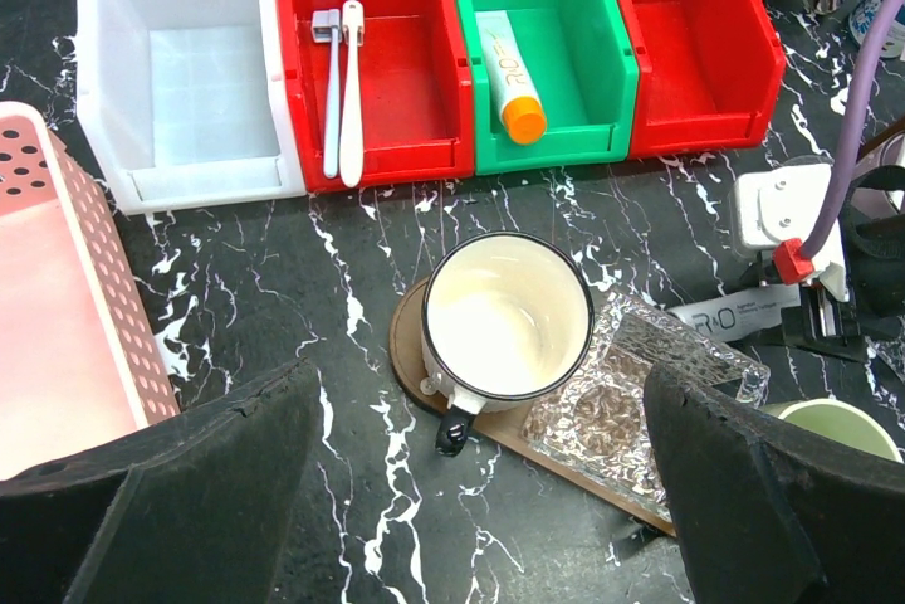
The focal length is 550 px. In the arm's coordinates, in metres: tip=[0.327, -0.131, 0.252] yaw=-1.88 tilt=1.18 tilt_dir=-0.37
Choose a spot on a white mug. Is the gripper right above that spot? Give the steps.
White mug: pixel (508, 311)
Going straight down, the gripper lands at: (448, 418)
Offset right in the picture ≈ 0.029 m
Offset up in the picture ≈ 0.053 m
Picture right, in the arm's axes = (cos(yaw), sin(yaw)) = (cos(-1.88), sin(-1.88)) = (-0.304, -0.953)
Picture up, in the arm's axes = (-sin(yaw), cos(yaw)) = (0.953, -0.304)
Move = offset right × picture right + offset up × picture up = 0.029 × (-0.304, -0.953) + 0.053 × (0.953, -0.304) = (0.042, -0.044) m
Target = tip + move = (0.327, -0.131) + (0.042, -0.044) = (0.369, -0.175) m
Distance to move = √(0.042² + (-0.044)²) = 0.061 m
Lined up (within 0.02 m)? 0.061 ≥ 0.02, so no
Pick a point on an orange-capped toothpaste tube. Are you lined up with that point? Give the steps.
Orange-capped toothpaste tube: pixel (515, 97)
Going straight down, the gripper lands at: (448, 418)
Offset right in the picture ≈ 0.043 m
Offset up in the picture ≈ 0.221 m
Picture right, in the arm's axes = (cos(yaw), sin(yaw)) = (cos(-1.88), sin(-1.88)) = (-0.304, -0.953)
Picture up, in the arm's axes = (-sin(yaw), cos(yaw)) = (0.953, -0.304)
Move = offset right × picture right + offset up × picture up = 0.043 × (-0.304, -0.953) + 0.221 × (0.953, -0.304) = (0.198, -0.108) m
Target = tip + move = (0.327, -0.131) + (0.198, -0.108) = (0.525, -0.239) m
Distance to move = √(0.198² + (-0.108)²) = 0.226 m
Lined up (within 0.02 m)? 0.226 ≥ 0.02, so no
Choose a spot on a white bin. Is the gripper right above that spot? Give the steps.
White bin: pixel (182, 101)
Going straight down, the gripper lands at: (448, 418)
Offset right in the picture ≈ -0.203 m
Offset up in the picture ≈ 0.245 m
Picture right, in the arm's axes = (cos(yaw), sin(yaw)) = (cos(-1.88), sin(-1.88)) = (-0.304, -0.953)
Picture up, in the arm's axes = (-sin(yaw), cos(yaw)) = (0.953, -0.304)
Move = offset right × picture right + offset up × picture up = -0.203 × (-0.304, -0.953) + 0.245 × (0.953, -0.304) = (0.295, 0.119) m
Target = tip + move = (0.327, -0.131) + (0.295, 0.119) = (0.622, -0.012) m
Distance to move = √(0.295² + 0.119²) = 0.318 m
Lined up (within 0.02 m)? 0.318 ≥ 0.02, so no
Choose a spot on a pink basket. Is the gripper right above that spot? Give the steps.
Pink basket: pixel (67, 383)
Going straight down, the gripper lands at: (448, 418)
Offset right in the picture ≈ -0.243 m
Offset up in the picture ≈ 0.028 m
Picture right, in the arm's axes = (cos(yaw), sin(yaw)) = (cos(-1.88), sin(-1.88)) = (-0.304, -0.953)
Picture up, in the arm's axes = (-sin(yaw), cos(yaw)) = (0.953, -0.304)
Move = offset right × picture right + offset up × picture up = -0.243 × (-0.304, -0.953) + 0.028 × (0.953, -0.304) = (0.101, 0.223) m
Target = tip + move = (0.327, -0.131) + (0.101, 0.223) = (0.428, 0.092) m
Distance to move = √(0.101² + 0.223²) = 0.245 m
Lined up (within 0.02 m)? 0.245 ≥ 0.02, so no
